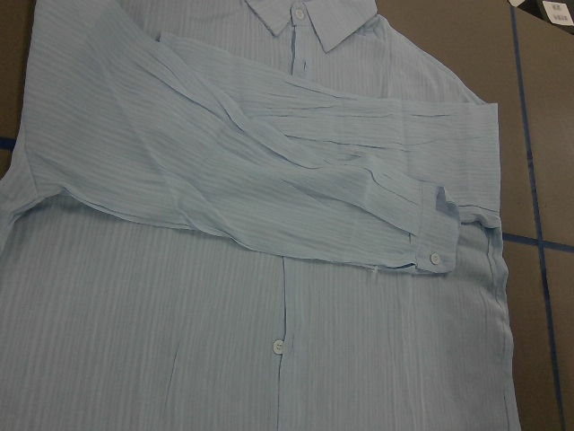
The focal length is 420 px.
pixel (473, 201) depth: 51.6 cm.
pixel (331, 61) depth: 48.8 cm.
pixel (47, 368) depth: 30.5 cm.
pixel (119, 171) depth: 35.7 cm.
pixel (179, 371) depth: 34.0 cm.
